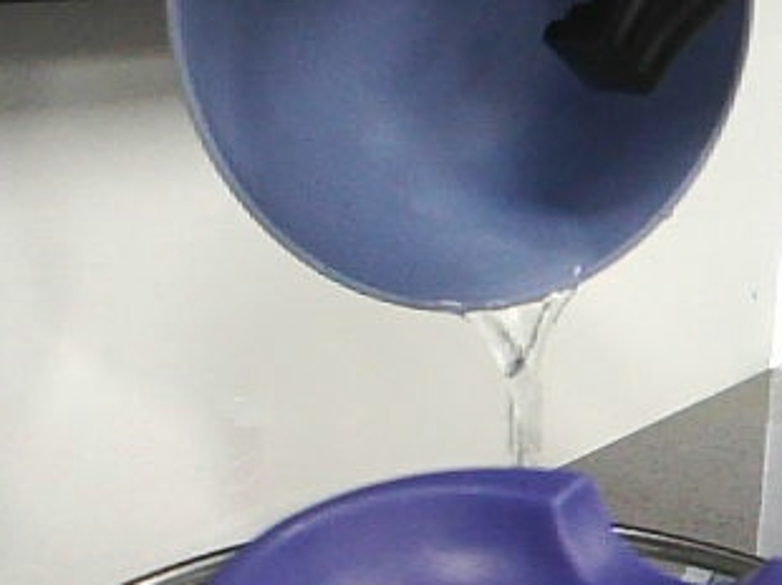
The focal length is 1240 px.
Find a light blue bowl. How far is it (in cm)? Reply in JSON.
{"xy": [361, 3], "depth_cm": 33.1}
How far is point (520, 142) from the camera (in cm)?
34.7
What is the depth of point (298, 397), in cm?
59.9
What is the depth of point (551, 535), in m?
0.124
